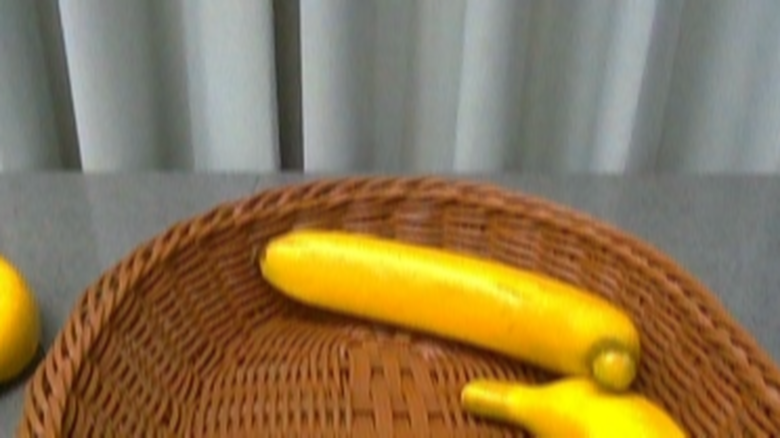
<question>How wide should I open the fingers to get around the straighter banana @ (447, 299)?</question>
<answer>About 0.040m.</answer>
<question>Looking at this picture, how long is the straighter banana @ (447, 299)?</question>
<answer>Somewhere around 0.176m.</answer>
